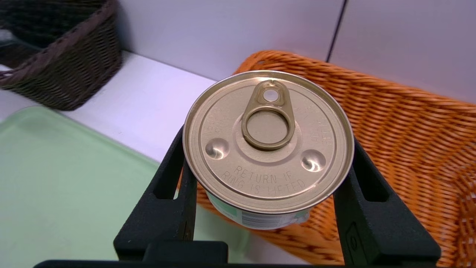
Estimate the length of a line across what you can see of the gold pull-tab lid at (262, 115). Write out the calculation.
Physical span ≈ 2.0 cm
Edge pixels: (243, 115), (293, 115)
Span in the image = 293 - 243 = 50 px
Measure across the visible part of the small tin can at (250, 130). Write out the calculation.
Physical span ≈ 6.6 cm
Edge pixels: (207, 89), (323, 200)
Span in the image = √((323 - 207)² + (200 - 89)²) = 161 px
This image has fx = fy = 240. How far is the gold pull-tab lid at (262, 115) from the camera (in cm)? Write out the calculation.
Depth = focal length · physical span / span in the image = 240 · 2.0 / 50 = 9.6 cm
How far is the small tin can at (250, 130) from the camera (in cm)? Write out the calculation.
Depth = focal length · physical span / span in the image = 240 · 6.6 / 161 = 9.8 cm
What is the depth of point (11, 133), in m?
0.340
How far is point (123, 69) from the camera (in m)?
0.419
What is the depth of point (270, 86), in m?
0.107
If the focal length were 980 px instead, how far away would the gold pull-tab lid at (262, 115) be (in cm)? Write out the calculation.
Depth = focal length · physical span / span in the image = 980 · 2.0 / 50 = 39.2 cm
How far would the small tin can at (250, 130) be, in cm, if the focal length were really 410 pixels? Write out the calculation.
Depth = focal length · physical span / span in the image = 410 · 6.6 / 161 = 16.8 cm
